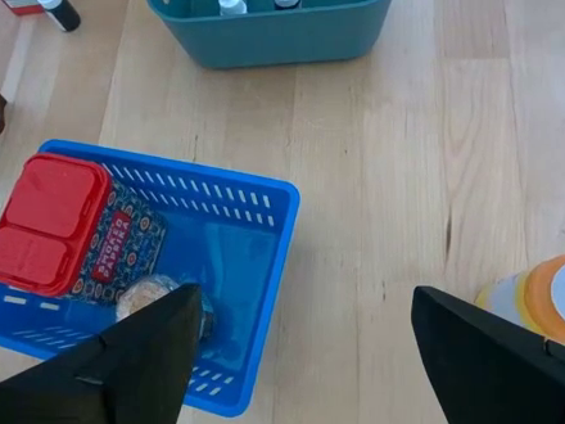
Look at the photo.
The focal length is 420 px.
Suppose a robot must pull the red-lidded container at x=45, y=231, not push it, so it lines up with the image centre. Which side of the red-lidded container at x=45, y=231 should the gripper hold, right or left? right
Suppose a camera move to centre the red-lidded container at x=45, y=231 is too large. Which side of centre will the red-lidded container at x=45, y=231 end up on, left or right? right
